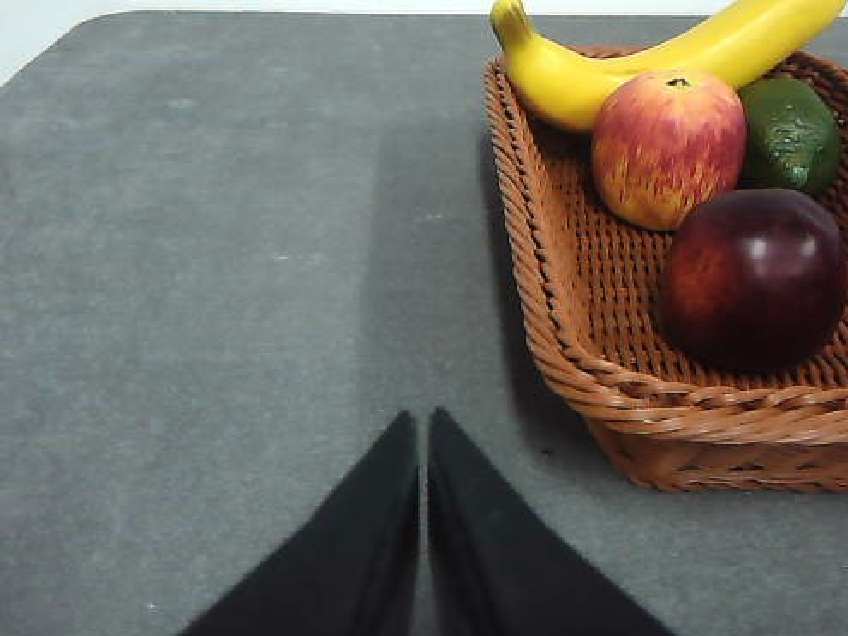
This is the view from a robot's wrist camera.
- the red-and-yellow apple at (668, 146)_width (m): 0.067
- measured distance the banana at (687, 48) to the red-and-yellow apple at (668, 146) (m): 0.091
- Distance (the brown wicker basket at (547, 263), the plum at (756, 276)) (m): 0.073
